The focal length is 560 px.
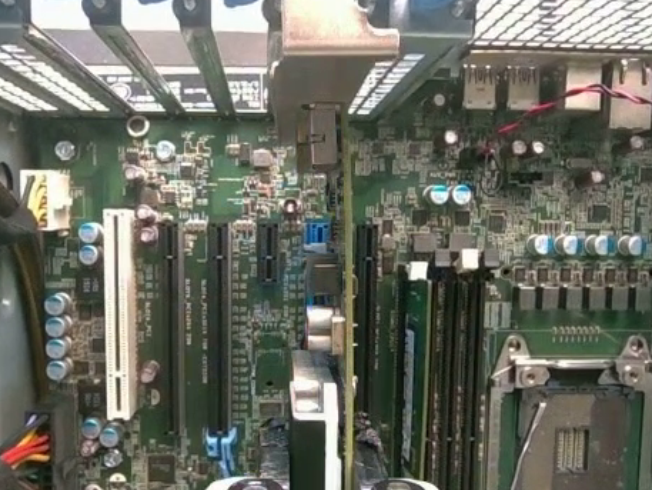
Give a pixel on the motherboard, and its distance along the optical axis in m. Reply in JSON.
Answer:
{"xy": [191, 352], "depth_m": 0.237}

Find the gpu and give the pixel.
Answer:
[318, 409]

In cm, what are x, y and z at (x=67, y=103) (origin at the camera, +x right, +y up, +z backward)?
(-9.6, 5.3, -20.5)

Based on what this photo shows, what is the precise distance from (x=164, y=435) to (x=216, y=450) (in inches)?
0.96

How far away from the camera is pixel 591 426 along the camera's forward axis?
254 millimetres

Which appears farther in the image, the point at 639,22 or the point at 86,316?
the point at 86,316

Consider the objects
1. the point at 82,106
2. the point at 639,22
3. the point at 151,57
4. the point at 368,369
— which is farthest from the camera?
the point at 368,369

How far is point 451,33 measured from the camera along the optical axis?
0.134 metres

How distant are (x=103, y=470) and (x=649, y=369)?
0.805ft

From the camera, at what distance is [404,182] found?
24.4 centimetres

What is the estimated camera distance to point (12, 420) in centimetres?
21.3

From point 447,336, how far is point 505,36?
0.120 m

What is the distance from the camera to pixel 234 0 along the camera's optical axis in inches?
4.84

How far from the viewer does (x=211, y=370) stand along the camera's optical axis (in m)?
0.237

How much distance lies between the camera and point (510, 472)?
25.1 cm

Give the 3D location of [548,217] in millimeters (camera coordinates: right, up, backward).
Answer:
(96, 11, -251)

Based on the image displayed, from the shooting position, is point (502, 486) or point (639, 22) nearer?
point (639, 22)

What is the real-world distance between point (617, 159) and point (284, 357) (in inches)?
6.62

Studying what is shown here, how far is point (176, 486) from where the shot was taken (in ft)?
0.782
